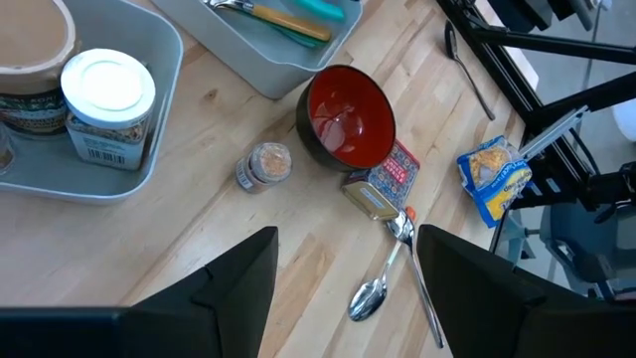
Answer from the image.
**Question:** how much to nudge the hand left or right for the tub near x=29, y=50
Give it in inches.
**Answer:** Left: 6.2 in

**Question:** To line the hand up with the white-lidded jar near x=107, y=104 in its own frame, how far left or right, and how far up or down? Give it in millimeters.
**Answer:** Left: 128 mm, then up: 35 mm

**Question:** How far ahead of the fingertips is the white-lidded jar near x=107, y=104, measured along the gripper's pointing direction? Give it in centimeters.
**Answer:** 8.3 cm

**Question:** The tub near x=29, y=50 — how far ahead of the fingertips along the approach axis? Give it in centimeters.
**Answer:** 7.7 cm

